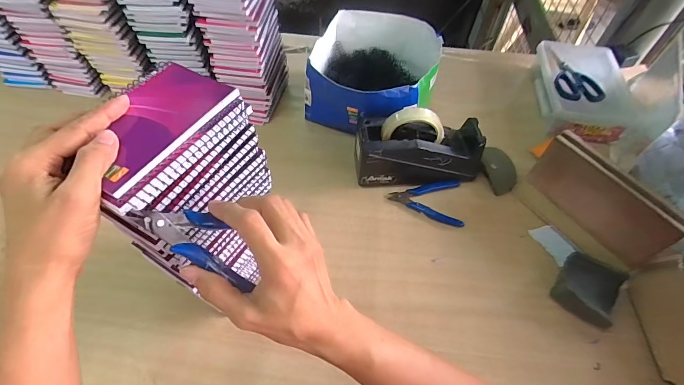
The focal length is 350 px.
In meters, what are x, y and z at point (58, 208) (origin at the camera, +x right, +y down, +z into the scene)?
(-0.185, 0.011, 0.230)

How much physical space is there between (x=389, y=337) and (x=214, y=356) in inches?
10.50

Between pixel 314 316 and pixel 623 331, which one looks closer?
pixel 314 316

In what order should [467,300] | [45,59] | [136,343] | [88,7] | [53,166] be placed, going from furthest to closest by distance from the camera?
1. [45,59]
2. [88,7]
3. [467,300]
4. [136,343]
5. [53,166]

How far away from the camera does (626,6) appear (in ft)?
2.947

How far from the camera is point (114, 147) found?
0.266m

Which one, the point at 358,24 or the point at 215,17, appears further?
the point at 358,24

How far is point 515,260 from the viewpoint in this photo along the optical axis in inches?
22.02

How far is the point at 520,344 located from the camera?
495 mm

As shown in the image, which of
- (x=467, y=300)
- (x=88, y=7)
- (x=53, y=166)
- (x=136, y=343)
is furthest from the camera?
(x=88, y=7)

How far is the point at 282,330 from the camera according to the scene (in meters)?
0.270

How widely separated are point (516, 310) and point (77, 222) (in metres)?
0.538

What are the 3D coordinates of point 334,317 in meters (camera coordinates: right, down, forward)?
(-0.006, 0.104, 0.296)

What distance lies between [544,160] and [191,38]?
2.108ft

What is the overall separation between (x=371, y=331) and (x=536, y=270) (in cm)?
36.8

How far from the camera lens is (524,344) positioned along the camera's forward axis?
49.5 cm

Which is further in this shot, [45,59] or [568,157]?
[45,59]

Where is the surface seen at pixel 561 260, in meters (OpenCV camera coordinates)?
(0.351, 0.109, 0.566)

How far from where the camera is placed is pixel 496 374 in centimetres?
47.8

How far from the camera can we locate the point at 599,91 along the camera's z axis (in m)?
0.719

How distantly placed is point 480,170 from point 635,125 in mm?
327

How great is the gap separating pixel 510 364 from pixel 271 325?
0.381 meters

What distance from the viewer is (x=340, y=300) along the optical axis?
0.312 meters
